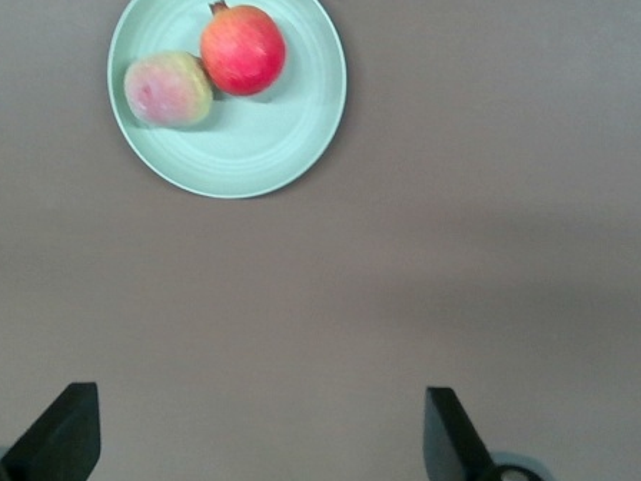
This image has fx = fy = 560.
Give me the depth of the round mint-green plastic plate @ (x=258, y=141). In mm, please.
555 millimeters
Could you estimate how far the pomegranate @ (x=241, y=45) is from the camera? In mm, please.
473 millimeters
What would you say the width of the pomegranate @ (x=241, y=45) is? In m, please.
0.075 meters
